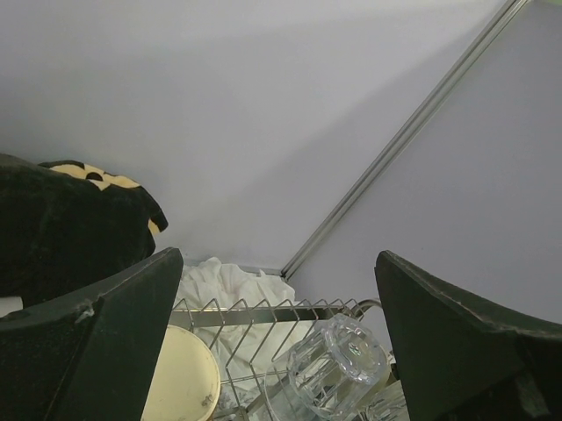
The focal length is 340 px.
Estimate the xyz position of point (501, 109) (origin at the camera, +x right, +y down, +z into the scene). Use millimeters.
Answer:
(479, -233, 739)

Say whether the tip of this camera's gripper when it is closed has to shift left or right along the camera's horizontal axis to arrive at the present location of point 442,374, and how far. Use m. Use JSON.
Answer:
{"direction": "right", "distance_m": 0.045}

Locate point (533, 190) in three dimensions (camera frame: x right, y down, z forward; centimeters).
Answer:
(49.6, -4.9, 66.8)

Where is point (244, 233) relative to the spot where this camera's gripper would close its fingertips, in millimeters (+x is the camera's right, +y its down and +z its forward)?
(-102, 32, 792)

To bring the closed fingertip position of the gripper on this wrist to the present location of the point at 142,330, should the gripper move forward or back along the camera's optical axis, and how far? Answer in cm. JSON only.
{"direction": "back", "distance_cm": 3.8}

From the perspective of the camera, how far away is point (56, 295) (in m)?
0.399

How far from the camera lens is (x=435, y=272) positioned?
2.580 feet

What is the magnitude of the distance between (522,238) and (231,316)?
0.623 metres

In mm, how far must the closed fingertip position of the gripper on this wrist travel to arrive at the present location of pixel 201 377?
98

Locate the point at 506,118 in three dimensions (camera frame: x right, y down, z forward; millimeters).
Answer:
(482, -209, 729)

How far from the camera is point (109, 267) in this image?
47.3cm

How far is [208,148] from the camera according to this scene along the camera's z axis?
0.713 m

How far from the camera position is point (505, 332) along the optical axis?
0.212ft

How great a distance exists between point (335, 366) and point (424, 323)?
20.3 centimetres

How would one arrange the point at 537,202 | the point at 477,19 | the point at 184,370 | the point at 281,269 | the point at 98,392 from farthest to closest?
the point at 281,269 > the point at 477,19 > the point at 537,202 > the point at 184,370 > the point at 98,392

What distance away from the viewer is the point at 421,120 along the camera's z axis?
0.869 metres

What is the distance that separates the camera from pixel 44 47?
489 millimetres

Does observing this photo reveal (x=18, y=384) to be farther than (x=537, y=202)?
No

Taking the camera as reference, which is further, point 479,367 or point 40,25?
point 40,25

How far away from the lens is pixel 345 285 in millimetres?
972

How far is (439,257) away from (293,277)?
490 millimetres

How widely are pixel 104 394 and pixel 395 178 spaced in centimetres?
90.6

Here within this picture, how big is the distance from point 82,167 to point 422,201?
74.1cm

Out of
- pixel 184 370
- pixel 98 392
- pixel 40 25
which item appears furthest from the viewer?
pixel 40 25

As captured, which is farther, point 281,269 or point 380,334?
point 281,269

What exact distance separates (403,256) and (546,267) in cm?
29.4

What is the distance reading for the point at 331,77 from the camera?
0.716m
